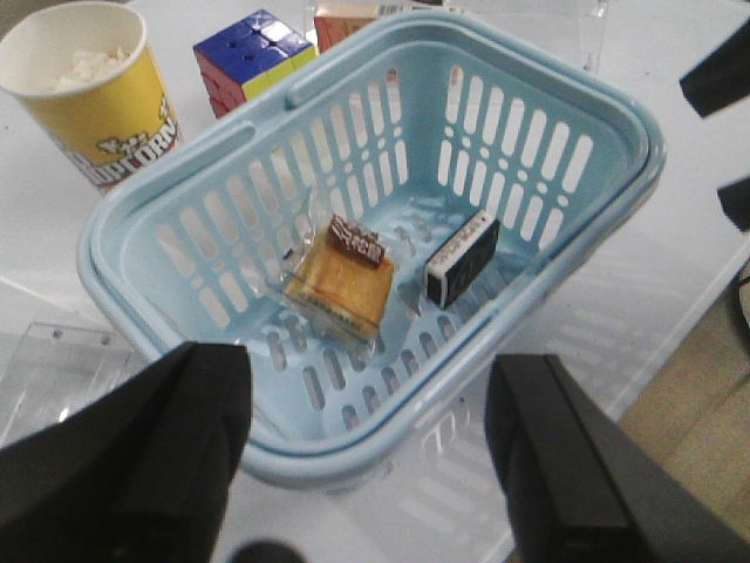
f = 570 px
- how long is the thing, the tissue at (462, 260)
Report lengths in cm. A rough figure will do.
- 9 cm.
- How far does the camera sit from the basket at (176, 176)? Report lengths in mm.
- 361 mm.
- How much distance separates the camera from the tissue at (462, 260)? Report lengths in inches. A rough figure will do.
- 18 in.
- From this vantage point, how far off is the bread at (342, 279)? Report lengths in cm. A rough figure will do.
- 44 cm.
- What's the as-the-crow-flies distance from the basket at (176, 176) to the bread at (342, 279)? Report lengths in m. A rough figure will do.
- 0.15 m.
